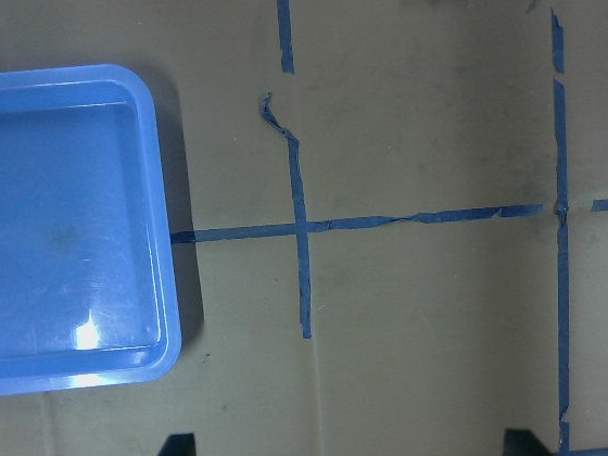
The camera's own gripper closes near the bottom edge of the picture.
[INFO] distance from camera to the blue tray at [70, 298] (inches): 17.6
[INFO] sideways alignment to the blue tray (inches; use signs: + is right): -9.0
